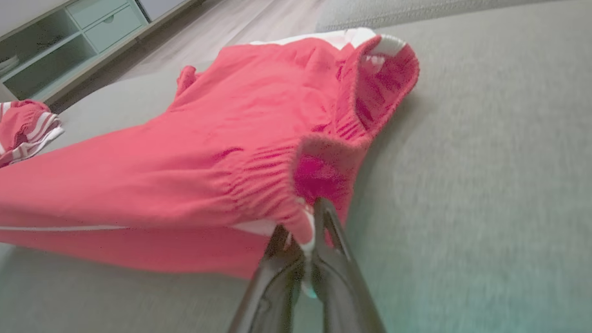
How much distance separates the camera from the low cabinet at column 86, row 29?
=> Approximately 75.8 in.
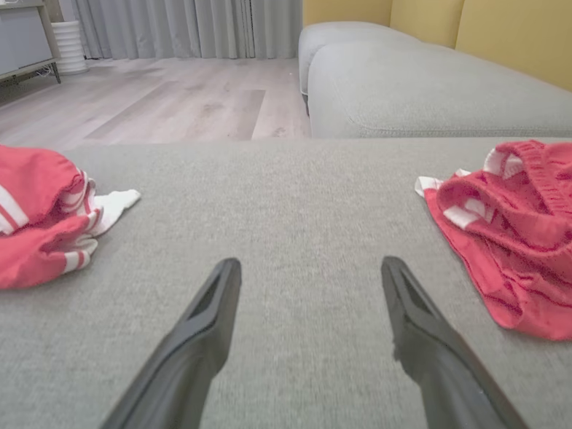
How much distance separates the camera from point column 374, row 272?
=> Approximately 8.2 in.
